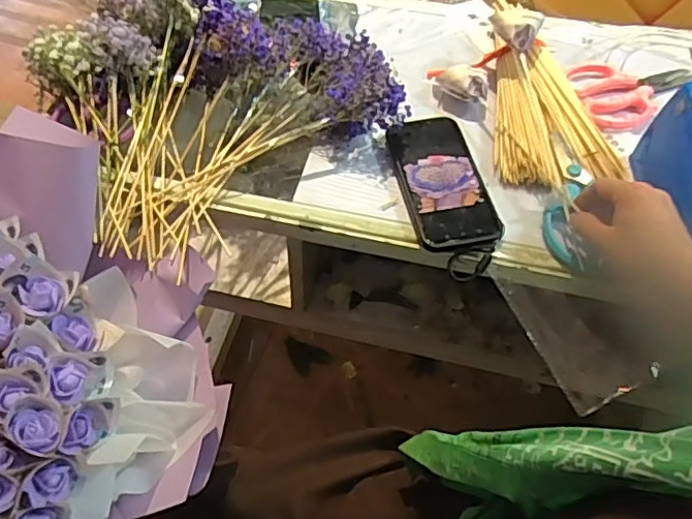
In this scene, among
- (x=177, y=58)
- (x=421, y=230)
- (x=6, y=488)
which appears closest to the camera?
(x=6, y=488)

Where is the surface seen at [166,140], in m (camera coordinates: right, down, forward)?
(-0.187, -0.124, 0.611)

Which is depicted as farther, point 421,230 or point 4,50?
point 4,50

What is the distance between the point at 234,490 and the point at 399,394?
2.446 feet

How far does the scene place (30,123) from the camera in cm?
55.6

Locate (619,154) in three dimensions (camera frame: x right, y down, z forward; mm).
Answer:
(281, -108, 628)

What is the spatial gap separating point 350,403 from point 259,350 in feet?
0.75

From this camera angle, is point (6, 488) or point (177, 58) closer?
point (6, 488)

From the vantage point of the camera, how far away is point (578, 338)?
0.66m

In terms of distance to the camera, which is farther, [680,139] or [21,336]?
[680,139]

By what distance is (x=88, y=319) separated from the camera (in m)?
0.49

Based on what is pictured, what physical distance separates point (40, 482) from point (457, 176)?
0.44m

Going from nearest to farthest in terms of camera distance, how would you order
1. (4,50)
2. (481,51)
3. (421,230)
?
(421,230)
(481,51)
(4,50)

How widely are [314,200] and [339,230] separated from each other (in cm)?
4.3

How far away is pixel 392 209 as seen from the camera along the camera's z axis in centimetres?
57.7

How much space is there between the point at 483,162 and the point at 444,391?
30.44 inches

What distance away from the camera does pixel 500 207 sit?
0.58m

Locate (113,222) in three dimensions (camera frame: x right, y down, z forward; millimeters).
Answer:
(-215, -34, 540)

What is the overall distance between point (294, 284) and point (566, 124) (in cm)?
33.4

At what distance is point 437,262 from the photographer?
56.2 centimetres

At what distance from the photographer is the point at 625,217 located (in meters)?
0.48

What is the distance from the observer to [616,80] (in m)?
0.68

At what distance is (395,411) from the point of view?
4.173 ft
